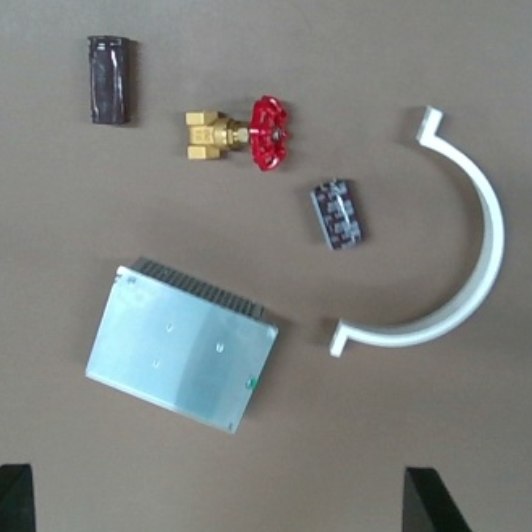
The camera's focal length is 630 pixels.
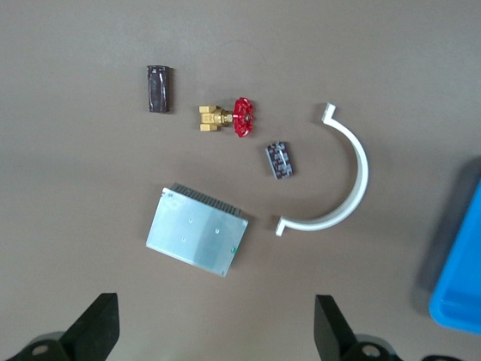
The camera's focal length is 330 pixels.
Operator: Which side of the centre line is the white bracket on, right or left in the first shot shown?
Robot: right
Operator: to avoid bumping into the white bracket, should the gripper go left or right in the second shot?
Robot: left
